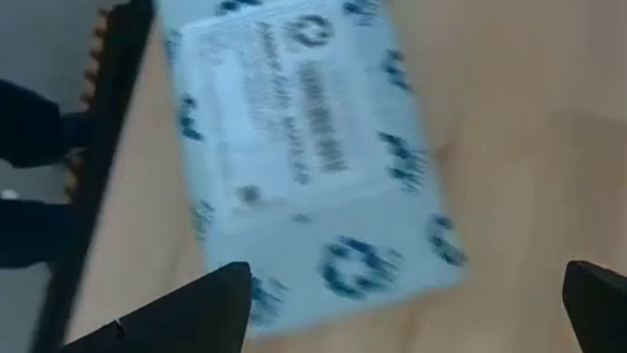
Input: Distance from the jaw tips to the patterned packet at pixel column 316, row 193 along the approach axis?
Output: I'd say 9.1 centimeters.
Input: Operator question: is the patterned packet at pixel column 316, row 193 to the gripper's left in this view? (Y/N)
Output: Y
